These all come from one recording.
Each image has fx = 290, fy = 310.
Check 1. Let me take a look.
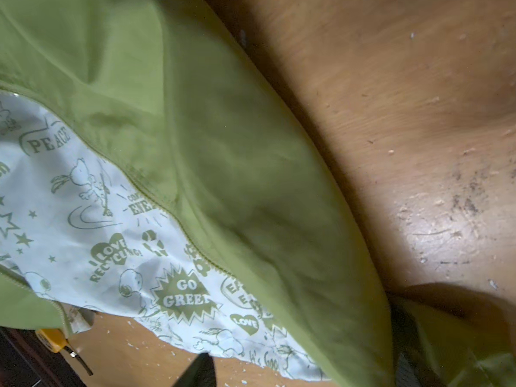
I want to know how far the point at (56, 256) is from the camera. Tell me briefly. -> Roughly 31.0 centimeters.
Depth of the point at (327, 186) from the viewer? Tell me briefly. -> 14.2 centimeters from the camera.
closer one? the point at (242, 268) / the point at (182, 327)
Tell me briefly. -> The point at (242, 268), by the look of it.
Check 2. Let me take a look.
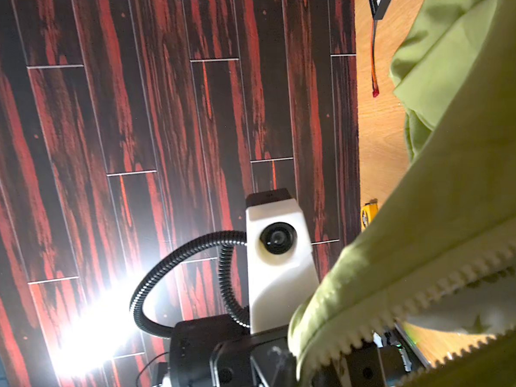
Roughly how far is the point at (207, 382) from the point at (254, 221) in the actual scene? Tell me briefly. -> Around 14.8 centimeters.
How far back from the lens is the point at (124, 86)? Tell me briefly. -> It's 72.1 centimeters away.
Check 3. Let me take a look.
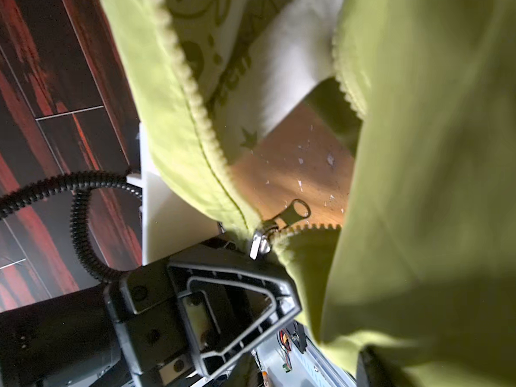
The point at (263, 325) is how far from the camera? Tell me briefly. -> It's roughly 13.5 centimeters from the lens.
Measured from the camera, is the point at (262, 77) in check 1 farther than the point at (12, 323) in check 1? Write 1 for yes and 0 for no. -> 0
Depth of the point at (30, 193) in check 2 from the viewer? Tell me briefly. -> The point at (30, 193) in check 2 sits about 75.9 centimeters away.
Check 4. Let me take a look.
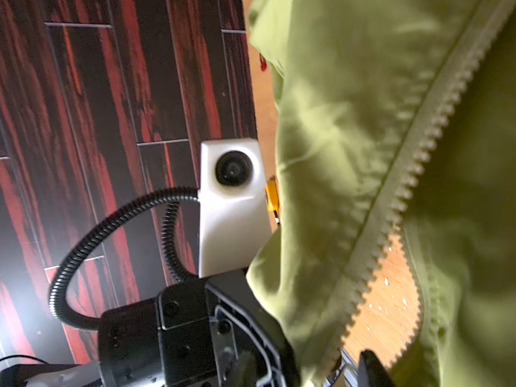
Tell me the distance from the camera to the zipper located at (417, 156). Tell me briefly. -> Approximately 7.8 centimeters.
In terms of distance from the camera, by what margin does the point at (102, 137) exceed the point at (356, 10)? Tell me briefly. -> Something like 60.8 centimeters.
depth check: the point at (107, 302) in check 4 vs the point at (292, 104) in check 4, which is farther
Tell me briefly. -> The point at (107, 302) in check 4 is deeper.
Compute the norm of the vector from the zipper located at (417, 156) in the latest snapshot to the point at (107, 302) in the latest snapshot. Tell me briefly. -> Roughly 82.4 centimeters.
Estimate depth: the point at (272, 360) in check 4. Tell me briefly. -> Roughly 10.0 centimeters from the viewpoint.
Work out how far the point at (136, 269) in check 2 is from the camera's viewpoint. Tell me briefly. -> Estimated at 79.3 centimeters.
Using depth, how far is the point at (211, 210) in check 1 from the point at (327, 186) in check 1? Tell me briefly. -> About 5.8 centimeters.
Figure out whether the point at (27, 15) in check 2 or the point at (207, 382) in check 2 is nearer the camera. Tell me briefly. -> The point at (207, 382) in check 2 is nearer the lens.
